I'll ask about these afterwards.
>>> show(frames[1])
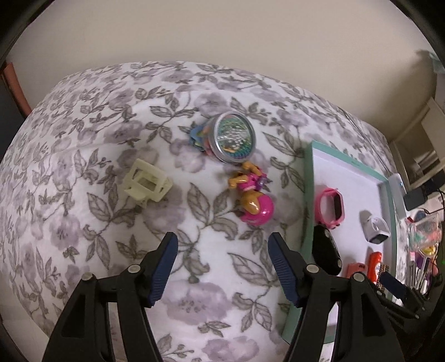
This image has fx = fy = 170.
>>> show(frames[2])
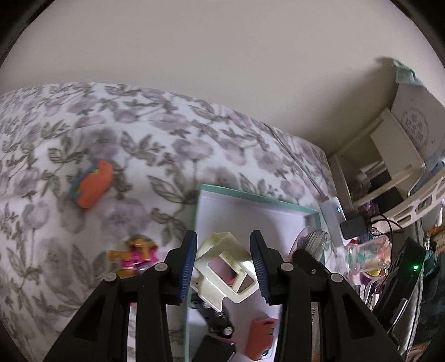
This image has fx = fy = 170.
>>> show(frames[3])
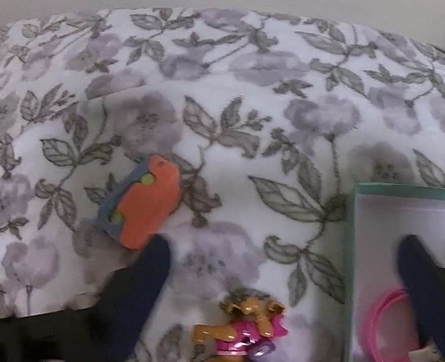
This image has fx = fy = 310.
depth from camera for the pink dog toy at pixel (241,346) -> 6.6 in
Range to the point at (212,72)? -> 11.6 in
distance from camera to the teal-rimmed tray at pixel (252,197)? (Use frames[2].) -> 10.0 in
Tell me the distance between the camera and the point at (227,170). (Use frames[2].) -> 11.4 in
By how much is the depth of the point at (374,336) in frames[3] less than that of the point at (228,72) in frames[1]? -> 7.1 in
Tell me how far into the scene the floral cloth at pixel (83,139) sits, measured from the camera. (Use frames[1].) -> 9.1 in
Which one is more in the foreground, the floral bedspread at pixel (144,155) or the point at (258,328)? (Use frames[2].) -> the point at (258,328)
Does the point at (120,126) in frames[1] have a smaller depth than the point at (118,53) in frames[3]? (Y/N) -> Y
